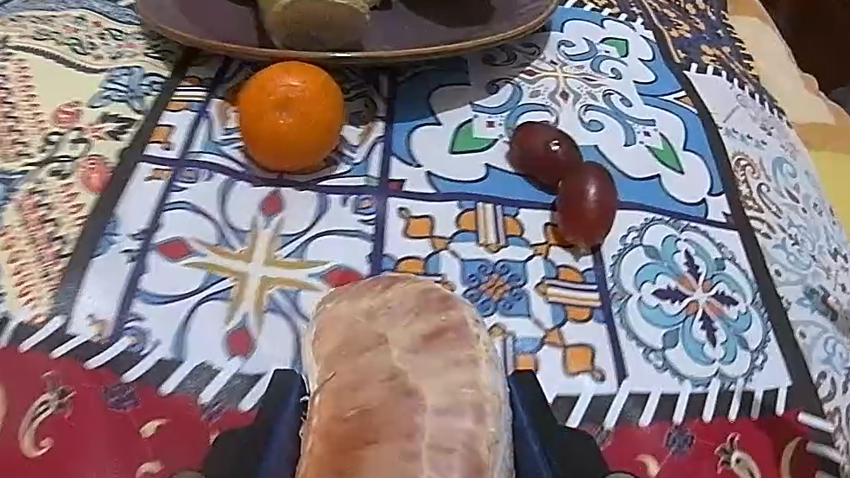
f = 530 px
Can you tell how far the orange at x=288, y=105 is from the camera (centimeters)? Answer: 15 cm
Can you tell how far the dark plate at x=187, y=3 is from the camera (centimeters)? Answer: 20 cm
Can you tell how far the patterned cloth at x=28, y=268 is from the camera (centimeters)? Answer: 12 cm
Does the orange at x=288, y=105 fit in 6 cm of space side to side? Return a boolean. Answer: true
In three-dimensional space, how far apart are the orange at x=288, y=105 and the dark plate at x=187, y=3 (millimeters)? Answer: 102 mm
